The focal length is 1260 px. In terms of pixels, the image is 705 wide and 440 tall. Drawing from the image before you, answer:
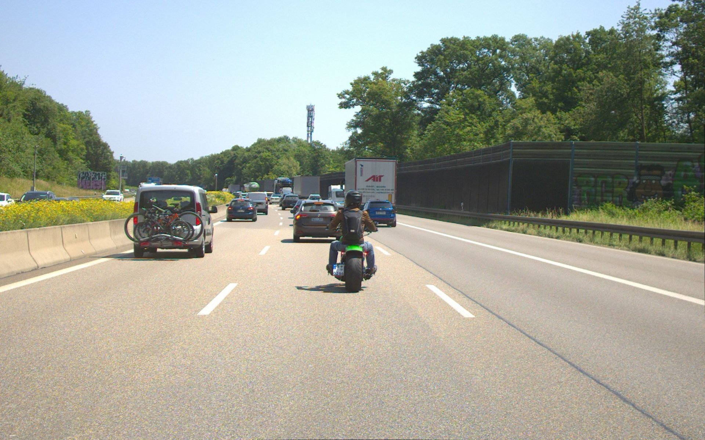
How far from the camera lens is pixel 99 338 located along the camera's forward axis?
1358 centimetres

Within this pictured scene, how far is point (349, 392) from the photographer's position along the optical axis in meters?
10.1

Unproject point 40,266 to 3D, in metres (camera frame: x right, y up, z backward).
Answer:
(-6.22, -1.02, -25.24)

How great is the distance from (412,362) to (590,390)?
212 cm

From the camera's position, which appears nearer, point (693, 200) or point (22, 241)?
point (22, 241)

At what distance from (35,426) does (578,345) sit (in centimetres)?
684

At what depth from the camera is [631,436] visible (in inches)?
328

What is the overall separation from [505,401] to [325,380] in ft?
5.80

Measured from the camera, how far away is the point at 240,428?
332 inches

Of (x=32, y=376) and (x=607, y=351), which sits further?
(x=607, y=351)

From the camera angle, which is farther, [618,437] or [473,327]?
[473,327]

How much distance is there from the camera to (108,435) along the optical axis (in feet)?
27.2

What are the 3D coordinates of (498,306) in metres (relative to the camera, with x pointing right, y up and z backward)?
(2.17, -1.32, -18.38)

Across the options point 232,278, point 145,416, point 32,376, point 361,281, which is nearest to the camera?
point 145,416

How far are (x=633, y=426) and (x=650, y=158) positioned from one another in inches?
2363

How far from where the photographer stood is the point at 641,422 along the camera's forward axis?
29.0 feet

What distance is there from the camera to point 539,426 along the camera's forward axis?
28.2ft

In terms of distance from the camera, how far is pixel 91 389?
1015 centimetres

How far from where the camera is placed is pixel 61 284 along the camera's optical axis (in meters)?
22.0

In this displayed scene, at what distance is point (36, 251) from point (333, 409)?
17526mm

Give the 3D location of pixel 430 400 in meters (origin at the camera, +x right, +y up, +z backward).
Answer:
(0.63, -1.44, -9.86)

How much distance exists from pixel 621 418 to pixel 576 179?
6203 centimetres

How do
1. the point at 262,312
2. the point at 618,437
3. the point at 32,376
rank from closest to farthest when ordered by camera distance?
the point at 618,437 → the point at 32,376 → the point at 262,312
